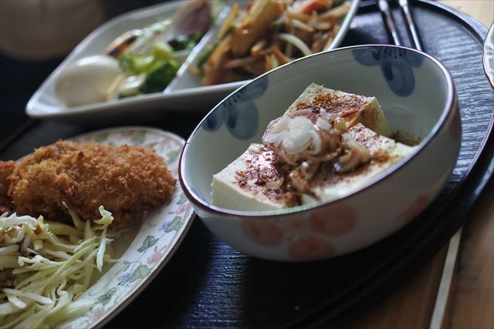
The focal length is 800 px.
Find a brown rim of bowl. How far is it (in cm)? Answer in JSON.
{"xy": [317, 206], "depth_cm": 36.4}
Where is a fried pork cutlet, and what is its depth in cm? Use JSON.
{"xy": [90, 181], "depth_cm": 49.6}
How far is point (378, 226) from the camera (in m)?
0.376
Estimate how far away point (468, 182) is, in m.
0.415
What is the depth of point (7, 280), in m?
0.464
